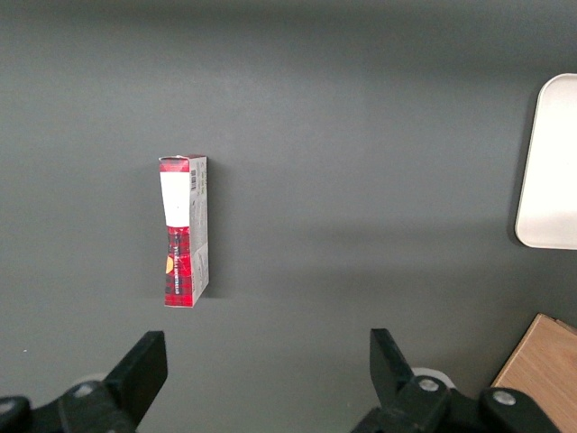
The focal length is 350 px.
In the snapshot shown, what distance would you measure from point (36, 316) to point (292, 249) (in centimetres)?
43.7

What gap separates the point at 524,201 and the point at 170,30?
586 millimetres

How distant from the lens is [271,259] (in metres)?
0.558

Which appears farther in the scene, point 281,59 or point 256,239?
point 256,239

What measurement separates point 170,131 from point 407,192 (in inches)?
14.53

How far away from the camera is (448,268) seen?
1.849ft

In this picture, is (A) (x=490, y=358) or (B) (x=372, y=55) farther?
(A) (x=490, y=358)

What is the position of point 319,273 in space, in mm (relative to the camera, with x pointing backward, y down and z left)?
(-563, 84, -46)

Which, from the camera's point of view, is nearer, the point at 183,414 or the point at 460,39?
the point at 460,39

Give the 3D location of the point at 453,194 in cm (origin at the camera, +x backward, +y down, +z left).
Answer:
(-54.0, -4.2, -25.2)

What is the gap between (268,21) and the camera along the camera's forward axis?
1.603 ft

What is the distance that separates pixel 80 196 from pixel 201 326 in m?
0.278

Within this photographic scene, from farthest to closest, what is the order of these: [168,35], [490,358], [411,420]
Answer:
[490,358]
[168,35]
[411,420]

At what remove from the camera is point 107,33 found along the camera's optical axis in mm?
490

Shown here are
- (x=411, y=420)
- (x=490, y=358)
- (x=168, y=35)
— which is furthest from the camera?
(x=490, y=358)

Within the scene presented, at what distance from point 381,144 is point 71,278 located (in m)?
0.532

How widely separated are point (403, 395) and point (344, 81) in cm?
48.4

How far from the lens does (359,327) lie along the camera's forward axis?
1.922 ft

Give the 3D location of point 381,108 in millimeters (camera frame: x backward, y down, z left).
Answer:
(-513, -165, -134)

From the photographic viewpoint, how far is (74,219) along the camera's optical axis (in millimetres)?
541

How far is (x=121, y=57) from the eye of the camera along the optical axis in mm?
496

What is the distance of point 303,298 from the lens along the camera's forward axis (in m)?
0.571

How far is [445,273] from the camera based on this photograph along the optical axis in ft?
1.855
